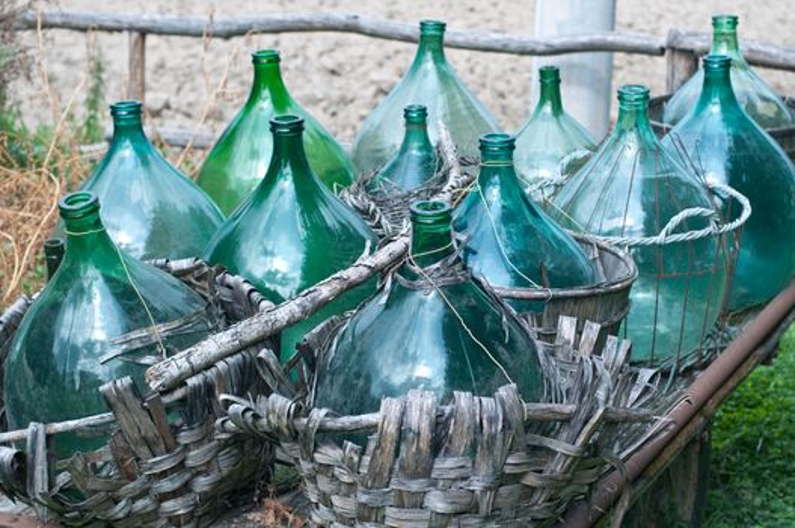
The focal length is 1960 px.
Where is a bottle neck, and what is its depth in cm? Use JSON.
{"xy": [86, 240], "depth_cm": 317.8}
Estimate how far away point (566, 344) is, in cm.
332.1
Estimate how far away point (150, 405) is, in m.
3.00
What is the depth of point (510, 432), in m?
2.95
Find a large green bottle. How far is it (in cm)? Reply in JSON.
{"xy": [643, 211], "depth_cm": 383.4}
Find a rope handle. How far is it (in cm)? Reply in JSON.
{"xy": [690, 214], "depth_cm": 378.5}
